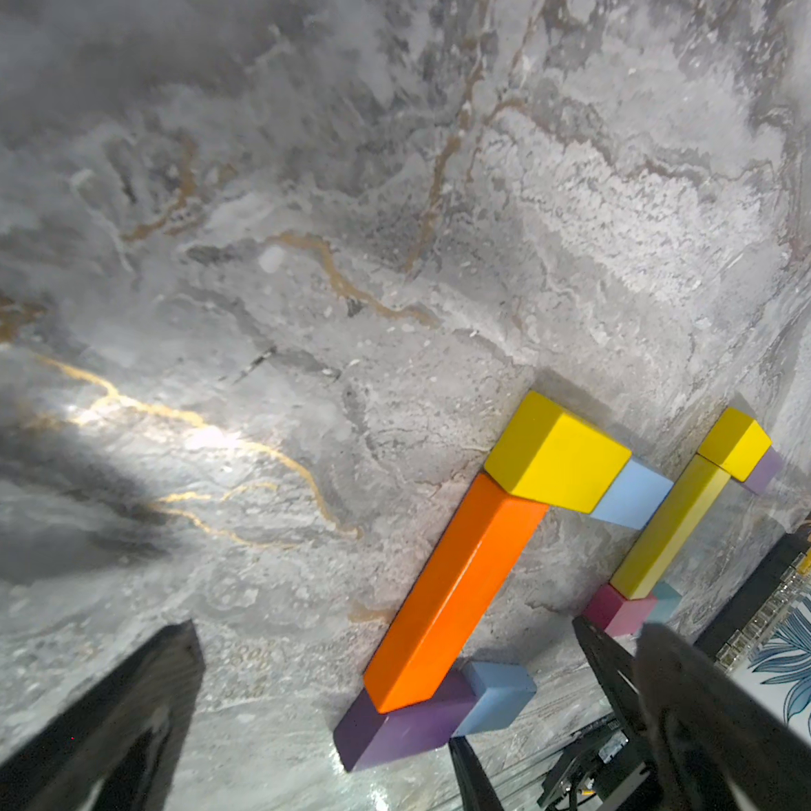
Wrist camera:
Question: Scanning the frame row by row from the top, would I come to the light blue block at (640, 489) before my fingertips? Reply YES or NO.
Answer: YES.

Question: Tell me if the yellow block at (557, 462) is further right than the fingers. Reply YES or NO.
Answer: YES.

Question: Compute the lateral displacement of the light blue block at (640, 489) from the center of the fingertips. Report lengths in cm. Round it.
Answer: 10 centimeters to the right.

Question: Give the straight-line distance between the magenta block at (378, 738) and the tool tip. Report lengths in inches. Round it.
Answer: 4 inches.

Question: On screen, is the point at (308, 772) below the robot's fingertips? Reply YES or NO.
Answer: YES.

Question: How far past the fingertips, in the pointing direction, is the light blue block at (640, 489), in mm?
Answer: 100 millimeters.

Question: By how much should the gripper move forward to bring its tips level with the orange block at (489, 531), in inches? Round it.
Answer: 2 inches.

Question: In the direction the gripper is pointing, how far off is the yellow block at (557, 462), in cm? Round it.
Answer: 6 centimeters.

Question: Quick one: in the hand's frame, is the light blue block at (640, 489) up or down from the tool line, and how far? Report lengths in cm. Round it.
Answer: 4 centimeters down.

